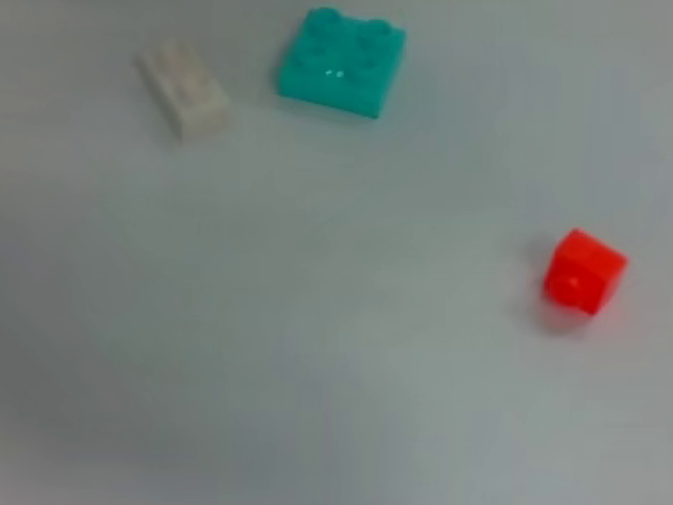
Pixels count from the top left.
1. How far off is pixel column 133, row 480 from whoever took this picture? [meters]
Somewhere near 0.238 m.
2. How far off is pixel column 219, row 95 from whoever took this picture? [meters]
Somewhere near 0.307 m.
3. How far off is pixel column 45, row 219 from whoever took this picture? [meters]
Somewhere near 0.283 m.
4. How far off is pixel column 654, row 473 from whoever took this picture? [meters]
Somewhere near 0.250 m.
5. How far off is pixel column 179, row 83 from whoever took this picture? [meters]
Somewhere near 0.309 m.
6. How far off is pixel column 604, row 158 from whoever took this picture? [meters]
Somewhere near 0.312 m.
